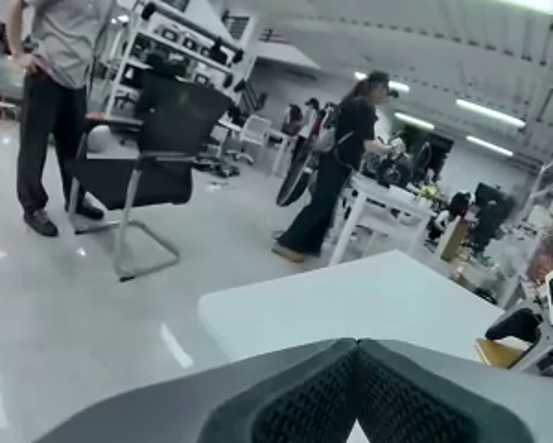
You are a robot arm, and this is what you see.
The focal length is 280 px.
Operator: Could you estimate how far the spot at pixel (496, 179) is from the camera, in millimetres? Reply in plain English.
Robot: The range from the camera to the spot at pixel (496, 179) is 3616 millimetres.
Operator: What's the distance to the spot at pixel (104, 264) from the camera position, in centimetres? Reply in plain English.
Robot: The spot at pixel (104, 264) sits 140 centimetres from the camera.
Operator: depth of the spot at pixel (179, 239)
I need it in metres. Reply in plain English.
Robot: From the viewpoint of this photo, the spot at pixel (179, 239) is 1.91 metres away.
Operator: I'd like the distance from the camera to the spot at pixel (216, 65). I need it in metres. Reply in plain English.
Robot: The camera sees the spot at pixel (216, 65) at a depth of 3.95 metres.
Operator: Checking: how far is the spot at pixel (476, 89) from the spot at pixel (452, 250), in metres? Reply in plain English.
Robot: The 3D distance between the spot at pixel (476, 89) and the spot at pixel (452, 250) comes to 2.70 metres.
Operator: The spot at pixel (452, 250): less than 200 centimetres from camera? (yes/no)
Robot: No.
